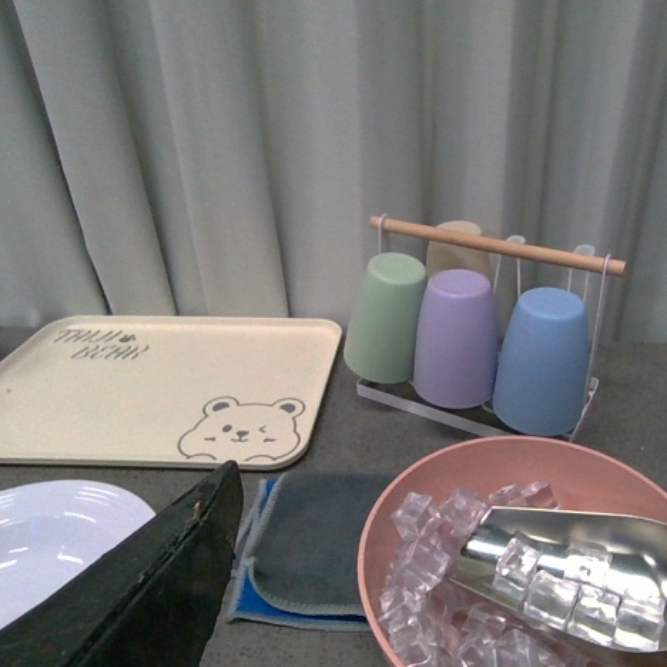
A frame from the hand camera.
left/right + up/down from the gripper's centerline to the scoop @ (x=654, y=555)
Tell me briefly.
Correction is 12.2 cm right and 18.3 cm down.
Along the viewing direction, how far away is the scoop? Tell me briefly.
The depth is 30.9 cm.
